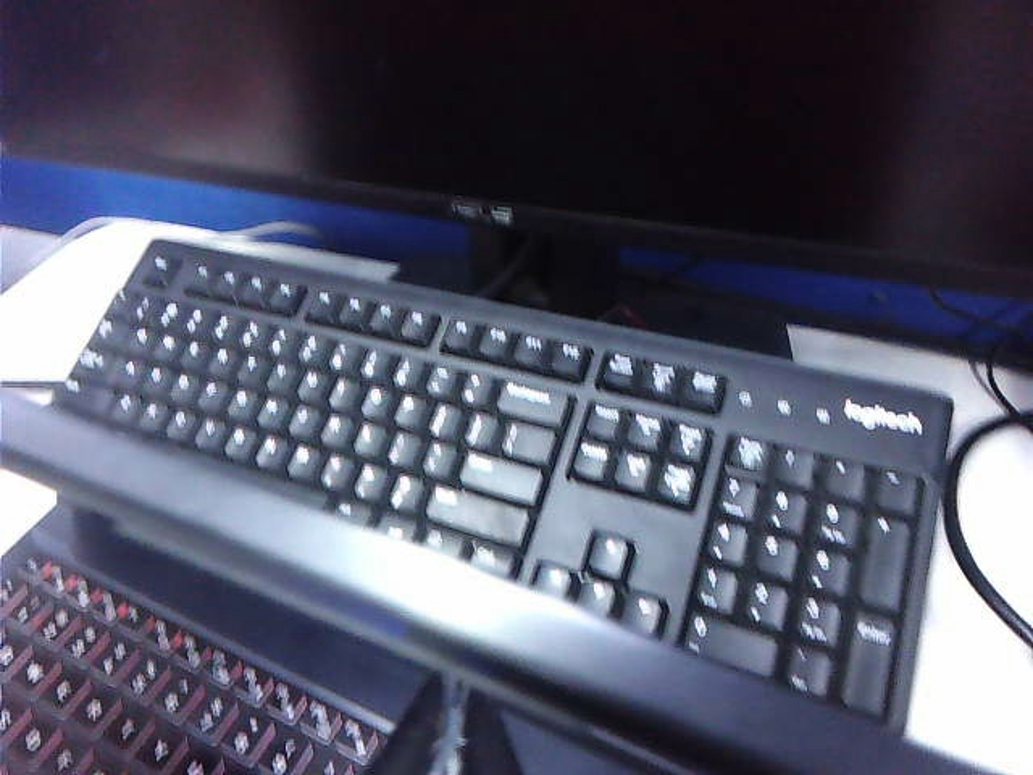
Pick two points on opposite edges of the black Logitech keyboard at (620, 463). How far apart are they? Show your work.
Real size ≈ 43.3 cm
Edges: (117, 297), (927, 565)
Size in pixels = √((927 - 117)² + (565 - 297)²) = 853 px
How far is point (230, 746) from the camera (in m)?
0.275
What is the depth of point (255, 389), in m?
0.373
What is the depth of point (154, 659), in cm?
30.3
